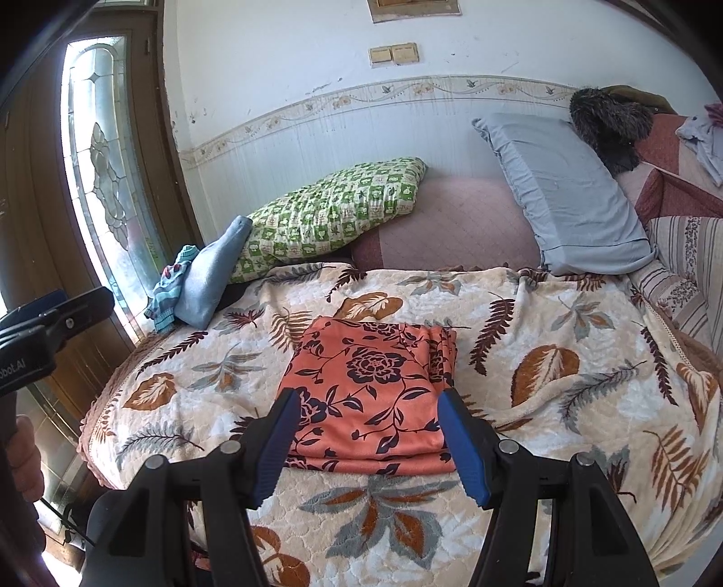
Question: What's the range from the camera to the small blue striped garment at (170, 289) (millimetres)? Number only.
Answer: 639

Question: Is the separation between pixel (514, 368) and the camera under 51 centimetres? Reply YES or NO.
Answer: YES

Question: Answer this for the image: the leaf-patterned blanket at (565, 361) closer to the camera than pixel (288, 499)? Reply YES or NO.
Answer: NO

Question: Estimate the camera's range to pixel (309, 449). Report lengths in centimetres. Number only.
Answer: 28.2

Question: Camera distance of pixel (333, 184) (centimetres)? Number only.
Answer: 74.7

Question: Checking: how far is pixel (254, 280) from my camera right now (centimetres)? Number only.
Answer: 76.7

